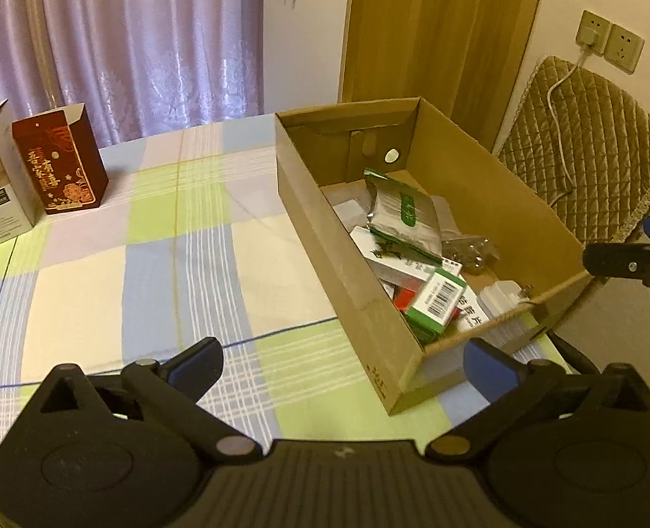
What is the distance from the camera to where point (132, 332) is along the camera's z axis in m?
0.35

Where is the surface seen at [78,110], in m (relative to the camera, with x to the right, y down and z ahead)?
(-0.347, -0.207, 0.393)

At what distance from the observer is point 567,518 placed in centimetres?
3.6

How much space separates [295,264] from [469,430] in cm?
37.4

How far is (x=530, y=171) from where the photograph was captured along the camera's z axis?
2.500 feet

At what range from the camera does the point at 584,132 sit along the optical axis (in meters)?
0.60

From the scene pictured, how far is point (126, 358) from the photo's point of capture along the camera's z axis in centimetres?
33.5

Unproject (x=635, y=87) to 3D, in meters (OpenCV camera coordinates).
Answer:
(0.629, -0.355, 0.478)

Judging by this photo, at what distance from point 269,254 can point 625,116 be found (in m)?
0.71

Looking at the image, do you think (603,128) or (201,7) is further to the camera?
(201,7)

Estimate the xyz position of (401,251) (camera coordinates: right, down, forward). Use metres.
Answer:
(0.079, -0.013, 0.377)

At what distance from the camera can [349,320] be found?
13.65 inches

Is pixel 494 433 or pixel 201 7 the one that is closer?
pixel 494 433

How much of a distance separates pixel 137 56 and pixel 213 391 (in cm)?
138.5

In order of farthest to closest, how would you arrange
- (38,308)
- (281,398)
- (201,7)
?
(201,7), (38,308), (281,398)

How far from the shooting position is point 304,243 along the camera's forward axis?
0.44 meters

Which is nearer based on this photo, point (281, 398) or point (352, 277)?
point (352, 277)

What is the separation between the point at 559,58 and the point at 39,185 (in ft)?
3.42

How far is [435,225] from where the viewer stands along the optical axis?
38.6 cm

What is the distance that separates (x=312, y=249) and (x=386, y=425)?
0.20 metres

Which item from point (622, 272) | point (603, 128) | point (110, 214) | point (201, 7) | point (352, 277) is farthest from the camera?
point (201, 7)

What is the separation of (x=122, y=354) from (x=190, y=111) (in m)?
1.34

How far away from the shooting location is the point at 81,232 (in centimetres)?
44.1
